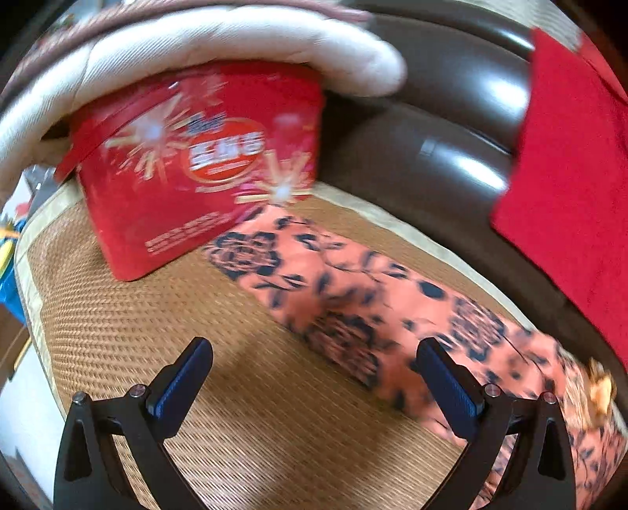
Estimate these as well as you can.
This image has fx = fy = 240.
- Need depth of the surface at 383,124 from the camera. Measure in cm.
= 30.5
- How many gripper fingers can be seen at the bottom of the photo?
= two
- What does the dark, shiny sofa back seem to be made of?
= leather or imitation leather
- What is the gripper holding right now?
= nothing
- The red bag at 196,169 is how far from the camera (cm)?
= 19.8
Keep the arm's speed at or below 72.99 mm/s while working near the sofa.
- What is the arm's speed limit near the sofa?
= 72.99 mm/s
